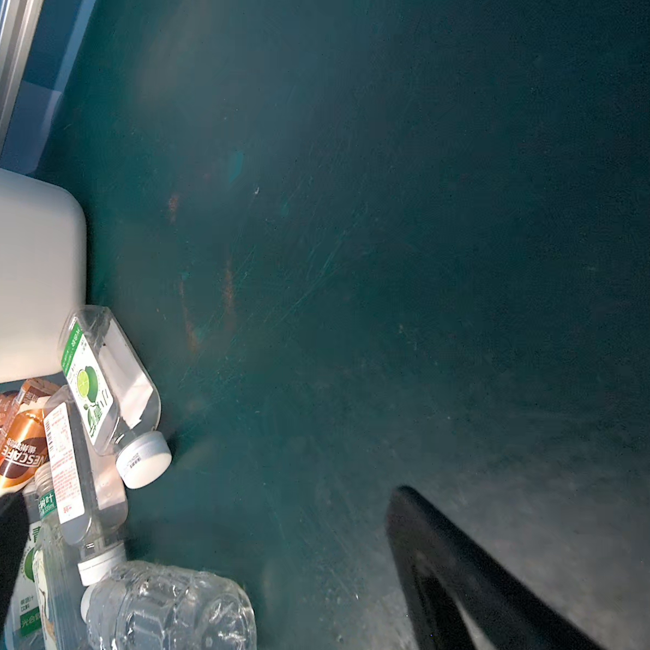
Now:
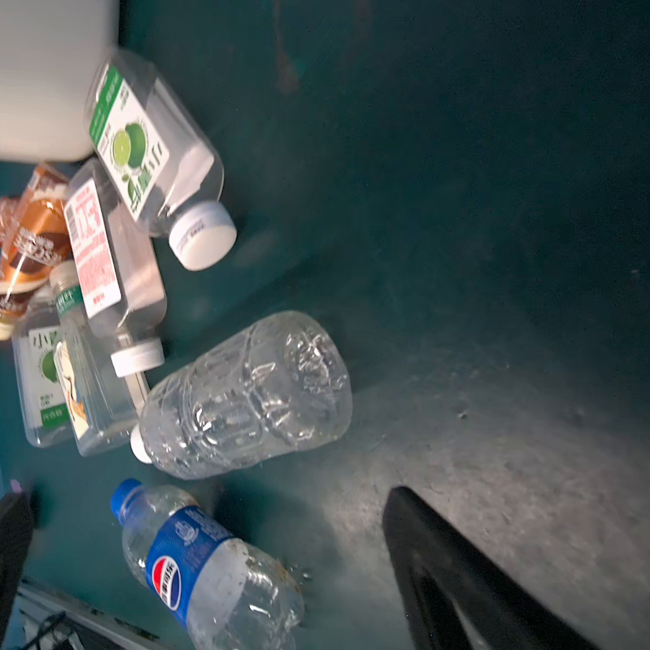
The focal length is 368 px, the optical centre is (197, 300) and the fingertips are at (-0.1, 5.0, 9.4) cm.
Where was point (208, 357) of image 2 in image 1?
[154, 576]
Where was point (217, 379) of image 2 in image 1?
[152, 603]
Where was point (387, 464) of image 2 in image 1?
out of view
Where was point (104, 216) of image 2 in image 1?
[73, 435]
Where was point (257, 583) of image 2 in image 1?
out of view
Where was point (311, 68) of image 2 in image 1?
[206, 337]
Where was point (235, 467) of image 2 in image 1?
out of view
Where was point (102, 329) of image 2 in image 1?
[71, 537]
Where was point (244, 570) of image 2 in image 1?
out of view
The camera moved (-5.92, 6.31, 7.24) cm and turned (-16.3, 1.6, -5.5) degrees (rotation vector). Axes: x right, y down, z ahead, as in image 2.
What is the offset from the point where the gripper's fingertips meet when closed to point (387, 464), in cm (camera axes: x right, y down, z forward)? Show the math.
Match in image 1: out of view, so can't triangulate
Estimated depth ≈ 18.1 cm
Right of the camera ≈ 9.4 cm
Down from the camera ≈ 7.6 cm
Offset = (right, down, depth) - fingertips = (9.4, 7.6, 18.1) - (-0.1, 5.0, 9.4) = (9.5, 2.6, 8.7) cm
If I closed now, would that point be between the fingertips? no
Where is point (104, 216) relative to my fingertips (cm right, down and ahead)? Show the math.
Match in image 1: (73, 435)
Lens distortion: small, but non-square pixels can throw off triangulation
Estimated depth ≈ 27.4 cm
Right of the camera ≈ -6.9 cm
Down from the camera ≈ -5.8 cm
Offset = (right, down, depth) - fingertips = (-6.9, -5.8, 27.4) - (-0.1, 5.0, 9.4) = (-6.8, -10.8, 18.0) cm
If I closed now, would that point be between the fingertips? no
